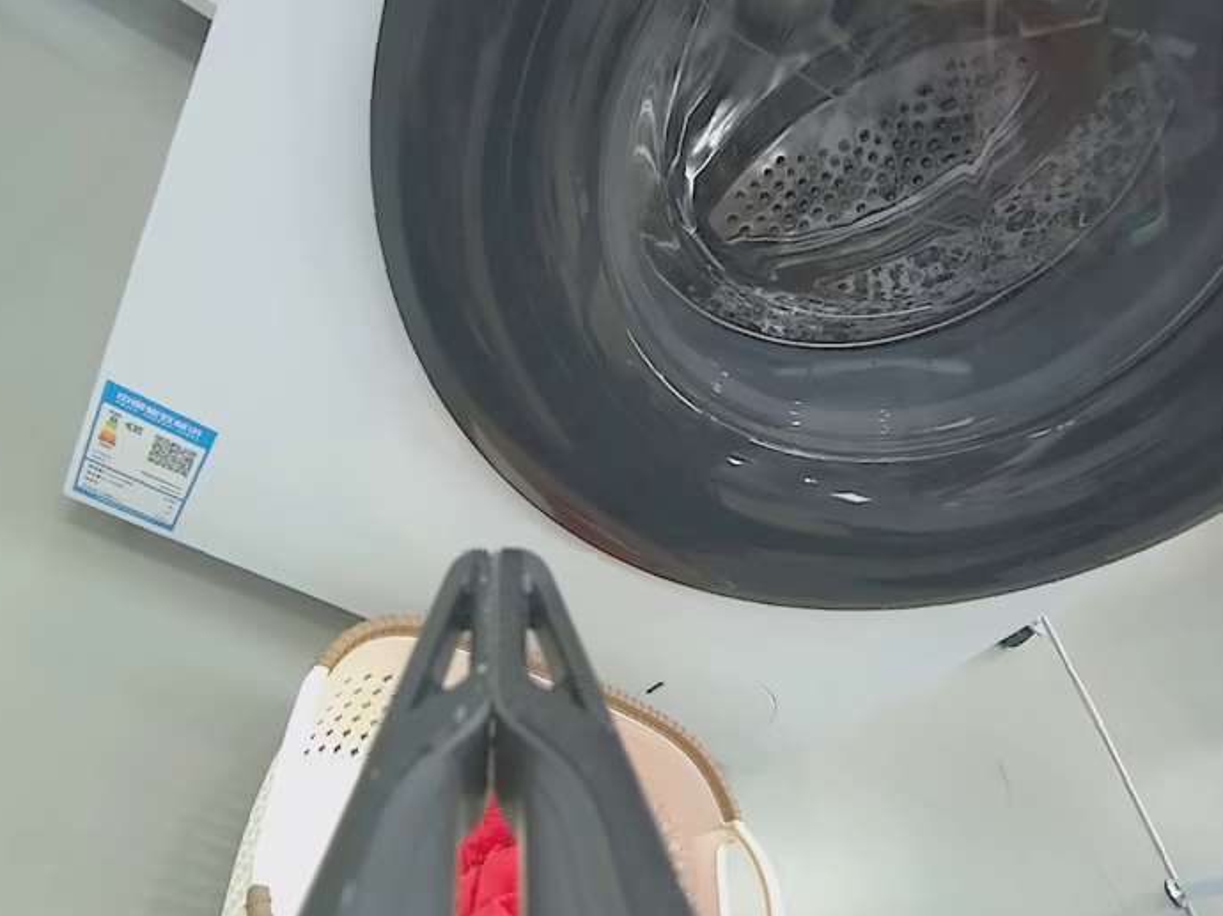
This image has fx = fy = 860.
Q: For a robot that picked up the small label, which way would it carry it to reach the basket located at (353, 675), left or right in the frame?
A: right
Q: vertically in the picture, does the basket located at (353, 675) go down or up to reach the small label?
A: up
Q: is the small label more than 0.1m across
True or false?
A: False.
